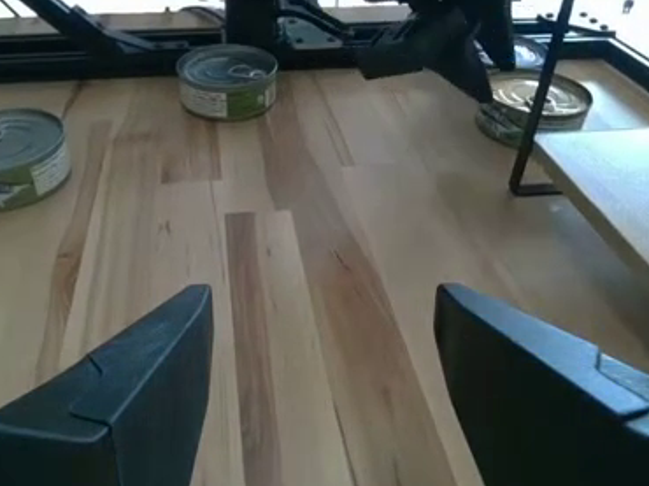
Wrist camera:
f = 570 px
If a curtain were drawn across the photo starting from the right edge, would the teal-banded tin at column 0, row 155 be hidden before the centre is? No.
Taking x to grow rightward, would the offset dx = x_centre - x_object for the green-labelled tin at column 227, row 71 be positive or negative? Positive.
